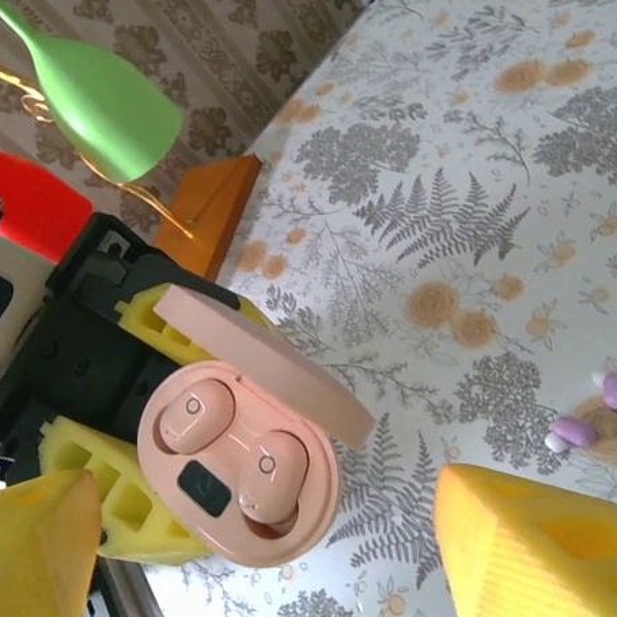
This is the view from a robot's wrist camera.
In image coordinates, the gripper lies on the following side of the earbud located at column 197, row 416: right.
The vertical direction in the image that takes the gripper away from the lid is down.
